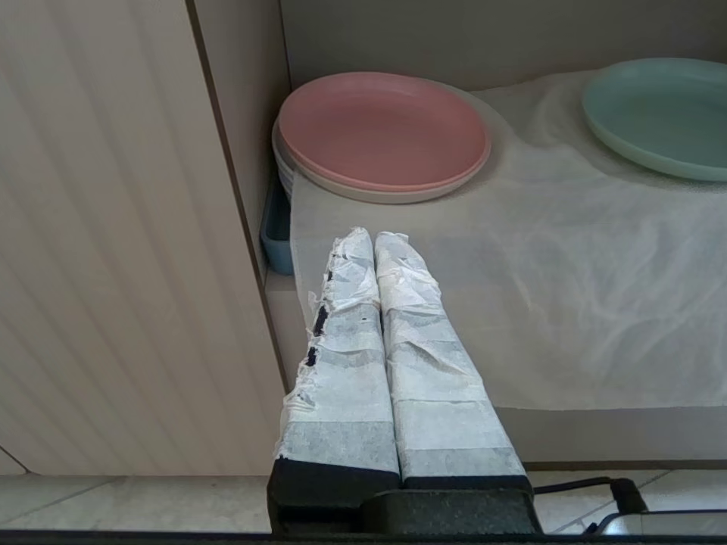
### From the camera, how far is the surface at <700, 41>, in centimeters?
around 61.3 cm

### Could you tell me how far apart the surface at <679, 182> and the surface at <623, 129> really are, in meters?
around 0.088 m

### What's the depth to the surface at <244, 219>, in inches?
around 14.3 in

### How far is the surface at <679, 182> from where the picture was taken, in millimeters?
around 433 mm

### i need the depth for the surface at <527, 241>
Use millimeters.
around 413 mm

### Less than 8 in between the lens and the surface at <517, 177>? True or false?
false

